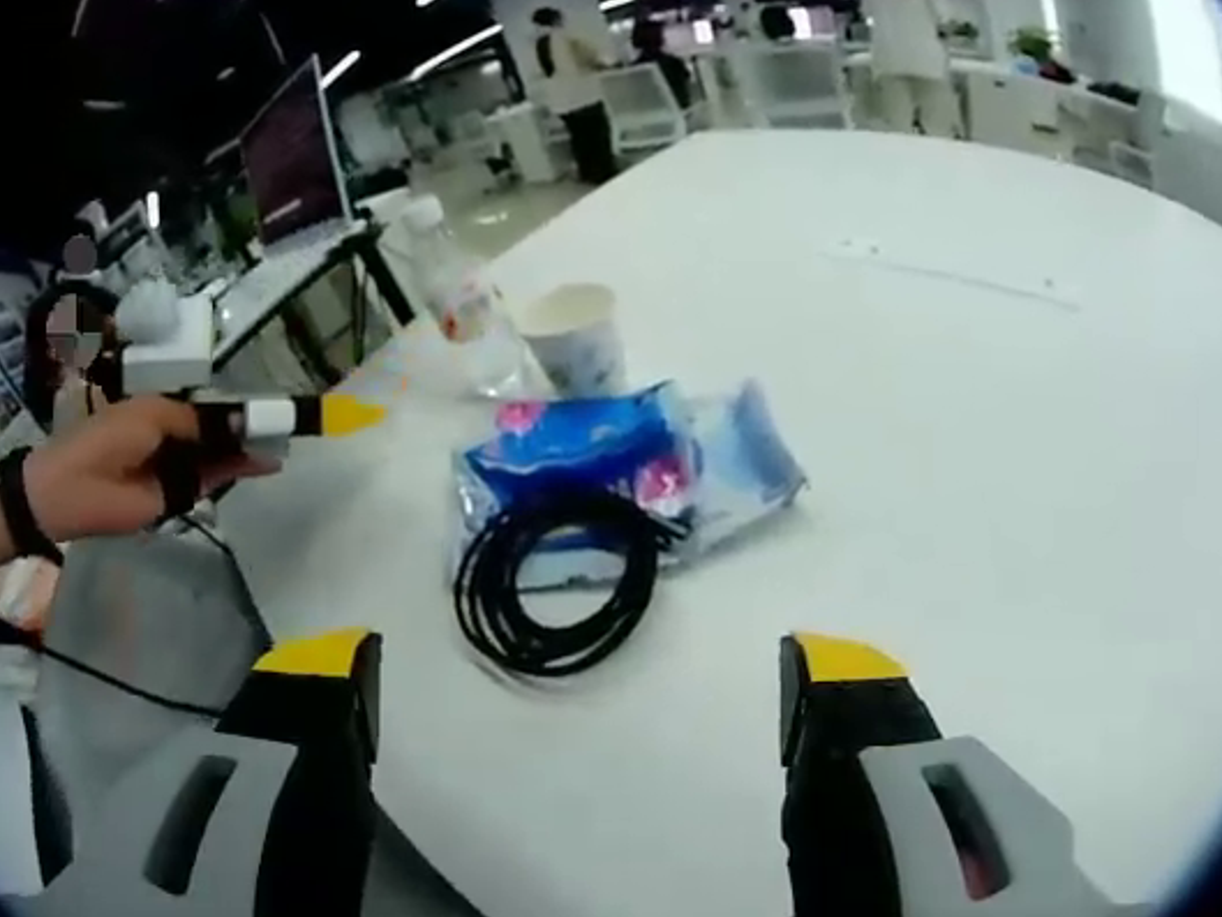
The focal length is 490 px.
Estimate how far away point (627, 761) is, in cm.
17.8
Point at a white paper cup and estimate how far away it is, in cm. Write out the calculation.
Position in the image: (569, 329)
Opposite edges: (532, 350), (618, 334)
Apparent span = √((618 - 532)² + (350 - 334)²) = 87 px
True span ≈ 5.8 cm
Distance from the camera = focal length × true span / apparent span = 490 × 5.8 / 87 = 32.7 cm
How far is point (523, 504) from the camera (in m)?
0.283
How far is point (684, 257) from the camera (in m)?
0.523
